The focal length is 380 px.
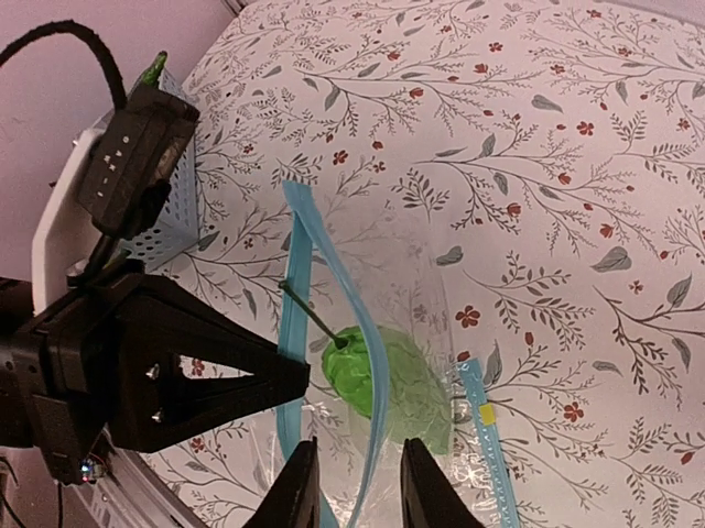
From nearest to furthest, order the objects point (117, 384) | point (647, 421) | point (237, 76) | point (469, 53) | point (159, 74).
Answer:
point (117, 384), point (647, 421), point (469, 53), point (159, 74), point (237, 76)

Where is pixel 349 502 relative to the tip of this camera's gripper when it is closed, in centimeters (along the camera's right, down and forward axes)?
(-0.5, 12.9, 15.1)

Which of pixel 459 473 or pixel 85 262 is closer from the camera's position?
pixel 85 262

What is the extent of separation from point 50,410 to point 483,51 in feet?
1.464

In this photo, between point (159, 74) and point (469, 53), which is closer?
point (469, 53)

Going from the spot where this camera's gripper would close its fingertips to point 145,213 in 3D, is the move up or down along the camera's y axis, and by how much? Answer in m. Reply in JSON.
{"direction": "up", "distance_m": 0.070}

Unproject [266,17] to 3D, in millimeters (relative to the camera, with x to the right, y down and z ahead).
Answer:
(-152, -423, 541)

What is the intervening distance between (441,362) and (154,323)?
200mm

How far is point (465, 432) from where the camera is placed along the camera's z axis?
23.5cm

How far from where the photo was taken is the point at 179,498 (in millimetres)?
293

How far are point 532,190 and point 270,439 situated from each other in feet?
0.973

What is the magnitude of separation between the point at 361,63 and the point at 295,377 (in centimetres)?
38.0

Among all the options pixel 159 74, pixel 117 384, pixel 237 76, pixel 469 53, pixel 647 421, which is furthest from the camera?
pixel 237 76

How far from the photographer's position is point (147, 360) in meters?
0.120

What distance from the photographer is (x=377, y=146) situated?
348 mm

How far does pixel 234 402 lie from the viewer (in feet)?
0.467

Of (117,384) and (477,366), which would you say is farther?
(477,366)

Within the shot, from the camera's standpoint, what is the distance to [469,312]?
26.5 cm

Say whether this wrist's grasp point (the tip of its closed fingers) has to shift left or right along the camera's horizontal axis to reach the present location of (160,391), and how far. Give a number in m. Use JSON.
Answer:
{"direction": "left", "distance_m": 0.077}

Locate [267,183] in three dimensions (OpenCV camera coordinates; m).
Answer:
(-0.092, -0.084, 0.385)

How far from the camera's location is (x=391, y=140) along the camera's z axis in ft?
1.131

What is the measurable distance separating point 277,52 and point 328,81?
0.458 ft

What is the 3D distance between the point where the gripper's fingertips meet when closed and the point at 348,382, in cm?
6.2

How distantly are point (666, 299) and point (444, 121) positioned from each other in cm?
24.8

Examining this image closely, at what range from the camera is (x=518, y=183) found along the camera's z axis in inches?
11.17

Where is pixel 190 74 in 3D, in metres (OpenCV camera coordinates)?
(-0.289, -0.332, 0.563)

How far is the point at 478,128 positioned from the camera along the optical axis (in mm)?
315
